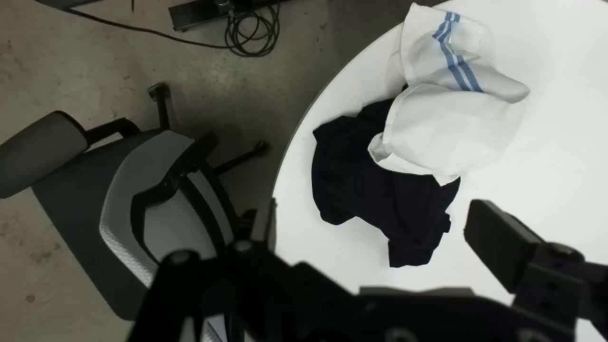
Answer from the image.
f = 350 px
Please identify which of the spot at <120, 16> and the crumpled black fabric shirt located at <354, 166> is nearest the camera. the crumpled black fabric shirt located at <354, 166>
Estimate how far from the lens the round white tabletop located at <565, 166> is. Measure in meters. 0.621 m
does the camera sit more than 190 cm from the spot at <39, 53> no
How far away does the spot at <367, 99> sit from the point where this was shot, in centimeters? 59.8 cm
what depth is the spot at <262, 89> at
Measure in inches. 50.2 in
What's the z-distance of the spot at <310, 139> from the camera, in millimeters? 614 mm
